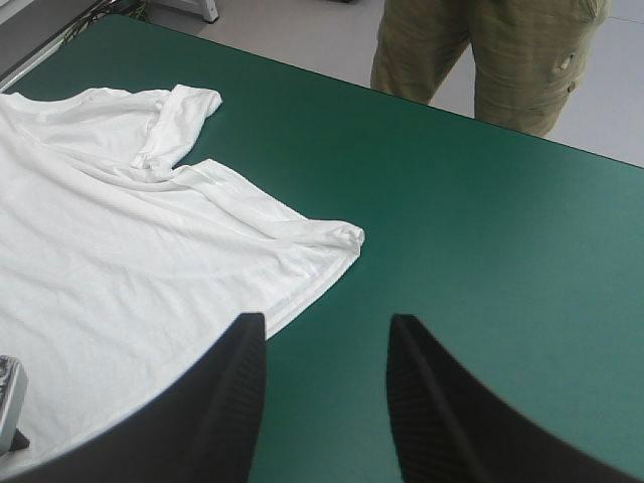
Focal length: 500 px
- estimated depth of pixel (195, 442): 68 mm
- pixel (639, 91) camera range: 1711 mm
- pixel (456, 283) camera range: 546 mm
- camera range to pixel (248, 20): 2399 mm
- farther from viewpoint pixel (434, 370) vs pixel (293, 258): Pixel (293, 258)
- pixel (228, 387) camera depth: 84 mm
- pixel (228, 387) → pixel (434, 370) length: 37 mm
